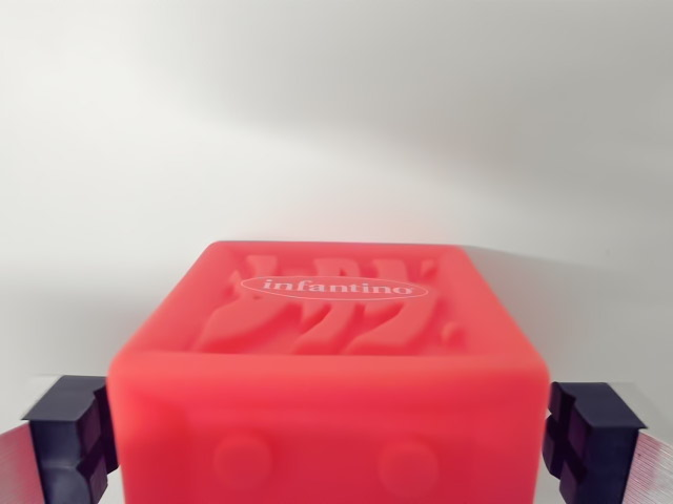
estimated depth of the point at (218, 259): 4.0 inches.
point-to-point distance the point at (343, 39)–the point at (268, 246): 1.7 inches.
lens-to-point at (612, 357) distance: 4.8 inches.
